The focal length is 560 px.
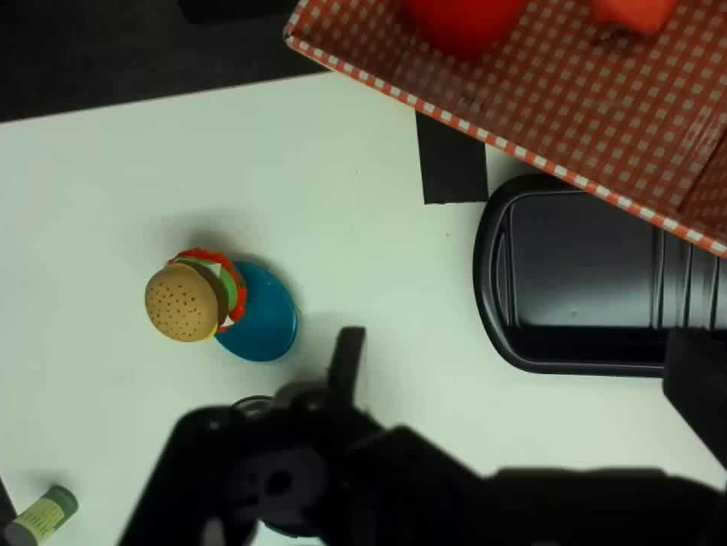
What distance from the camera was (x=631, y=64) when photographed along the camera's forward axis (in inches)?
13.41

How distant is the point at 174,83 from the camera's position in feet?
4.30

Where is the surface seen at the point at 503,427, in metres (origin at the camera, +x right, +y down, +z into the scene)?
(0.122, 0.135, 0.477)

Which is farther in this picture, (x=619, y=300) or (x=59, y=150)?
(x=59, y=150)

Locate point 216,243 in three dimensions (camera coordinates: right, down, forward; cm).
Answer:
(-12.9, -2.7, 50.6)

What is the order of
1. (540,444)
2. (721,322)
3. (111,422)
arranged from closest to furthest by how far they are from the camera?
(721,322) → (540,444) → (111,422)

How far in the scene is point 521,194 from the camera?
0.39 meters

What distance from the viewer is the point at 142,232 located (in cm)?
52.8

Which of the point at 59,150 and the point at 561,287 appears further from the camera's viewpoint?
the point at 59,150

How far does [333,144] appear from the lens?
0.44 m

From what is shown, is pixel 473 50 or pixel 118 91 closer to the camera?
pixel 473 50

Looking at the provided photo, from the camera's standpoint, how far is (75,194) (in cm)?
53.9

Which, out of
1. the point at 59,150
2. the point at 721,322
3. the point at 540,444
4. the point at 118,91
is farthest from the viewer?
the point at 118,91

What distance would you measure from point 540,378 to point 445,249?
134 millimetres

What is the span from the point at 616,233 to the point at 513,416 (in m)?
0.18

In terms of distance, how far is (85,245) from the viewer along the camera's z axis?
556mm

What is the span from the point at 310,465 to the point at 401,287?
348 millimetres

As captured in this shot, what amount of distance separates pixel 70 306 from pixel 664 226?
0.56 metres

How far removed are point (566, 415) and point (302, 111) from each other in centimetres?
32.8

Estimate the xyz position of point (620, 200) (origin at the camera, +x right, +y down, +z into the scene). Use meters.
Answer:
(0.118, -0.033, 0.248)

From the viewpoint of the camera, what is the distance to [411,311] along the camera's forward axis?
46.5 centimetres

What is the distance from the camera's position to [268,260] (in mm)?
495

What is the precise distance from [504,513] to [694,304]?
1.267ft
